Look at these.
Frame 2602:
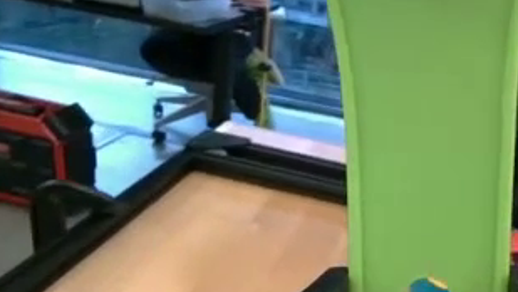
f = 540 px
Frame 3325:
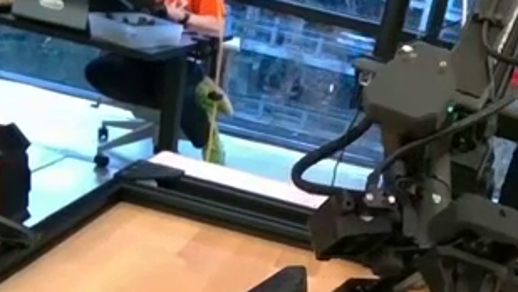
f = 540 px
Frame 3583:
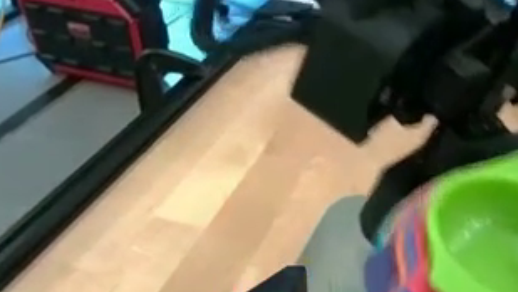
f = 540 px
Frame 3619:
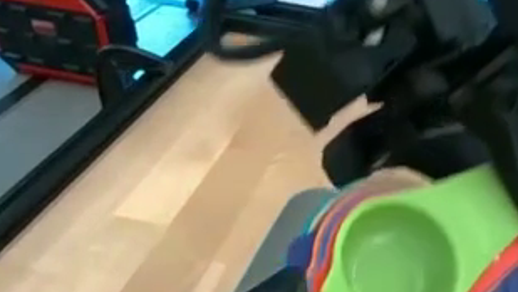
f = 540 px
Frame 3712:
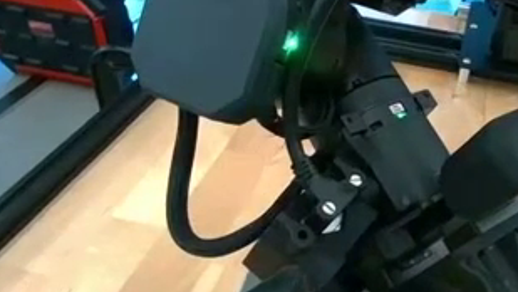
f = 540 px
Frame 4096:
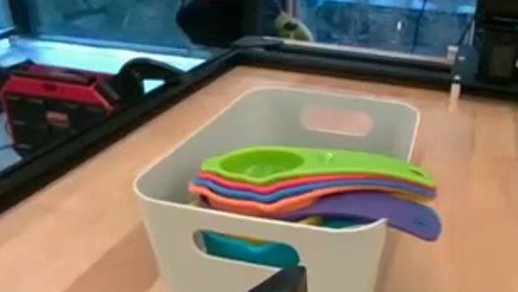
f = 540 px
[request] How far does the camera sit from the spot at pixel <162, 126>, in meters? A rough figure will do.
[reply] 0.6
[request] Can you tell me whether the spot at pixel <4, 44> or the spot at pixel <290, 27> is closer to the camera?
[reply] spot at pixel <290, 27>
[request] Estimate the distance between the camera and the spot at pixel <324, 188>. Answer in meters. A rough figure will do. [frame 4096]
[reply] 0.3
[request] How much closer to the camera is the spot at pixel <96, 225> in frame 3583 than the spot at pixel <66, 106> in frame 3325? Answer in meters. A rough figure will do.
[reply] 3.0
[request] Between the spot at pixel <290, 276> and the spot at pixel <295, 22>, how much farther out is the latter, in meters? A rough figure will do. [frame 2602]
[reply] 2.8
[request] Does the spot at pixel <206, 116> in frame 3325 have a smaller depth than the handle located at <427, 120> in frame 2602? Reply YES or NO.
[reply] NO
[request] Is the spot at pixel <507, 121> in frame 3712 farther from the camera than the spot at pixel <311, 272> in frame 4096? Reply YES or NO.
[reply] NO
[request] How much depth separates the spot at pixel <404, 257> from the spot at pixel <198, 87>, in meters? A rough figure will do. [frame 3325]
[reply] 2.0
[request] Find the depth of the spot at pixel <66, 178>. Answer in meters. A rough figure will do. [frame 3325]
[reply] 2.6
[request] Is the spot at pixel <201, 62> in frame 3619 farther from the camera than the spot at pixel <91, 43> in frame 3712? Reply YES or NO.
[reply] NO
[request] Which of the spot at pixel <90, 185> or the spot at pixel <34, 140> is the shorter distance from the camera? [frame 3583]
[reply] spot at pixel <90, 185>
